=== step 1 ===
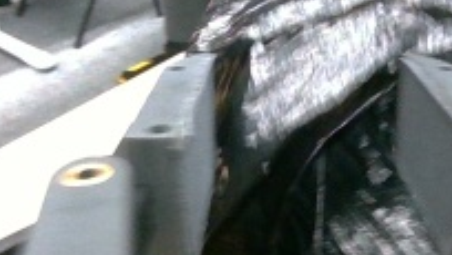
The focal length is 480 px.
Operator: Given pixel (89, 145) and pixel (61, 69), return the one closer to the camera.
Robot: pixel (89, 145)
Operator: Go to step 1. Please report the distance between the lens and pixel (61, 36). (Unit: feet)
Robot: 6.5
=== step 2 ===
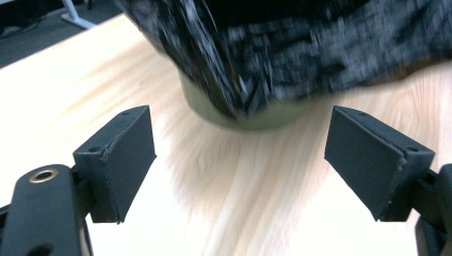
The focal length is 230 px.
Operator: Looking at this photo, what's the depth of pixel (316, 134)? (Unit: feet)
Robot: 0.8
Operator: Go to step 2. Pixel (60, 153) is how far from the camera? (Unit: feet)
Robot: 0.7
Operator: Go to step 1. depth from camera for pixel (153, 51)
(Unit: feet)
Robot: 6.3
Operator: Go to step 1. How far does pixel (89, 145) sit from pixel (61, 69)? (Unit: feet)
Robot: 4.7
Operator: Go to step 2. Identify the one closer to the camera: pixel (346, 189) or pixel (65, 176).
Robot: pixel (65, 176)
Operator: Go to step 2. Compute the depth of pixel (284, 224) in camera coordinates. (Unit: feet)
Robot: 0.6
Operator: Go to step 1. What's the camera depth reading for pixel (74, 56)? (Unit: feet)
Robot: 6.1
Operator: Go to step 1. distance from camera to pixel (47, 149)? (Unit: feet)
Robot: 1.5
